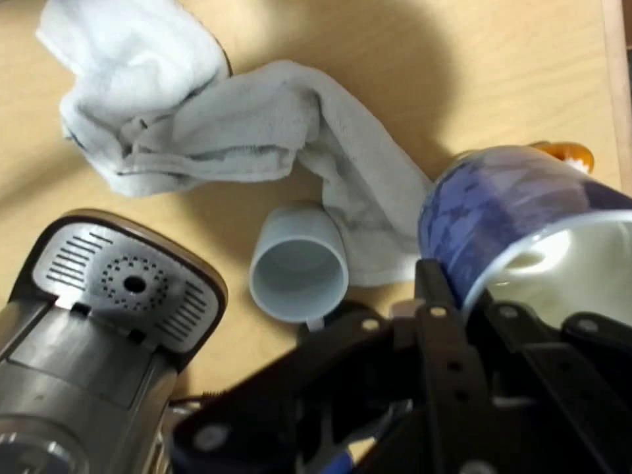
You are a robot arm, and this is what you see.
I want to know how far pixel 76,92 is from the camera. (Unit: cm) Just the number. 32.6
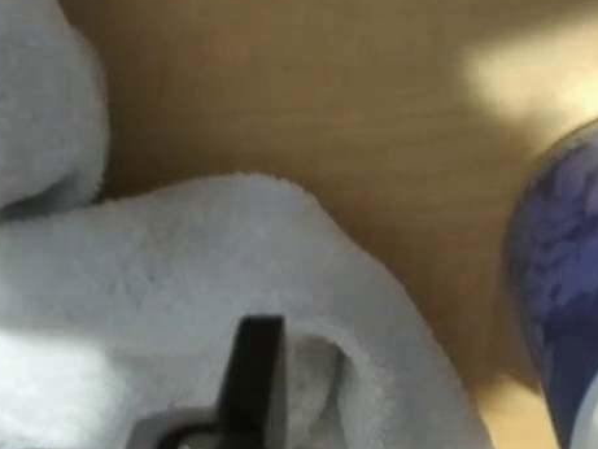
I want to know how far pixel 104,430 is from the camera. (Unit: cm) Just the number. 21.6
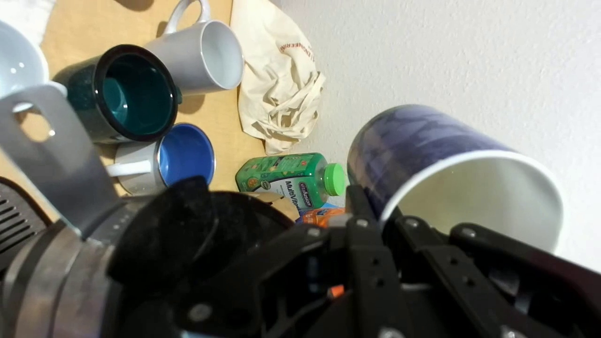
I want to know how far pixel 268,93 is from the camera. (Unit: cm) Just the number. 75.4
